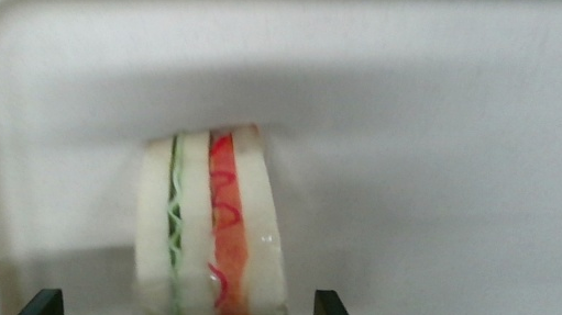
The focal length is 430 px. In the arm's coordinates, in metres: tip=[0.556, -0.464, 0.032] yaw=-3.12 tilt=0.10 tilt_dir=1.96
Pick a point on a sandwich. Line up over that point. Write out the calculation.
Sandwich: at (212, 265)
Where the gripper would land: (192, 295)
Gap right in the picture: about 0.007 m
Gap up in the picture: about 0.021 m
Picture right, in the arm's axes = (cos(yaw), sin(yaw)) = (cos(-3.12), sin(-3.12)) = (-1.000, -0.022)
Picture up, in the arm's axes = (-sin(yaw), cos(yaw)) = (0.022, -1.000)
Move = gap right * picture right + gap up * picture up = 0.007 * (-1.000, -0.022) + 0.021 * (0.022, -1.000) = (-0.007, -0.021) m
Goal = tip + move = (0.556, -0.464) + (-0.007, -0.021) = (0.549, -0.485) m
Length of the move = sqrt((-0.007)^2 + (-0.021)^2) = 0.022 m
Lined up to begin with (within 0.02 m)? 0.022 >= 0.02, so no
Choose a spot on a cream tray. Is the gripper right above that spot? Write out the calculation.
Cream tray: at (419, 88)
Where the gripper would land: (192, 295)
Gap right in the picture: about 0.096 m
Gap up in the picture: about 0.074 m
Picture right, in the arm's axes = (cos(yaw), sin(yaw)) = (cos(-3.12), sin(-3.12)) = (-1.000, -0.022)
Picture up, in the arm's axes = (-sin(yaw), cos(yaw)) = (0.022, -1.000)
Move = gap right * picture right + gap up * picture up = 0.096 * (-1.000, -0.022) + 0.074 * (0.022, -1.000) = (-0.094, -0.076) m
Goal = tip + move = (0.556, -0.464) + (-0.094, -0.076) = (0.462, -0.540) m
Length of the move = sqrt((-0.094)^2 + (-0.076)^2) = 0.121 m
Lined up (within 0.02 m)? 0.121 >= 0.02, so no
